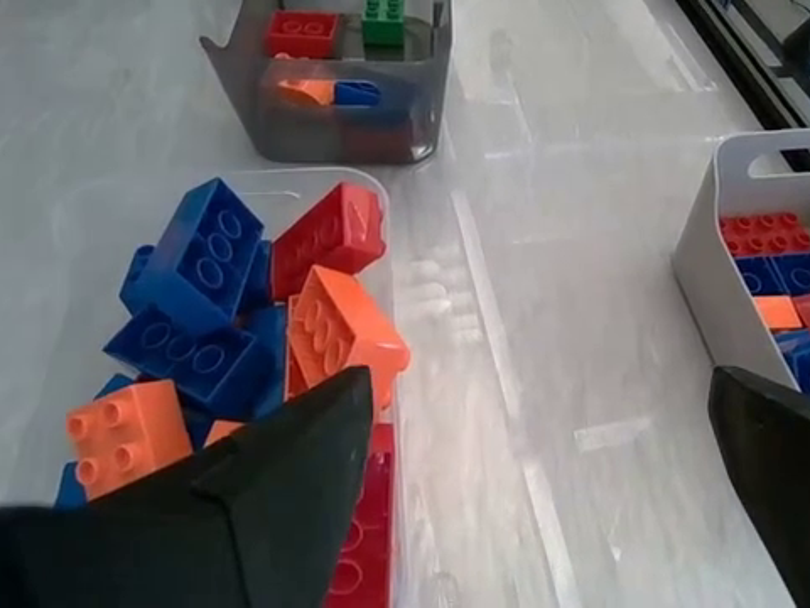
Q: If this photo were mirrored left to right, would the blue block seen at (193, 277) end up on the left half?
A: no
Q: Were the blue block seen at (193, 277) dragged directly toward the gripper, would it drift left or right in this view?
A: right
Q: After applying np.flipud to the image, which would appear higher, the orange block seen at (125, 429) or the blue block seen at (193, 277)?
A: the orange block
Q: If I poke the orange block seen at (125, 429) on its left side, will it slide toward the centre of the photo?
A: yes
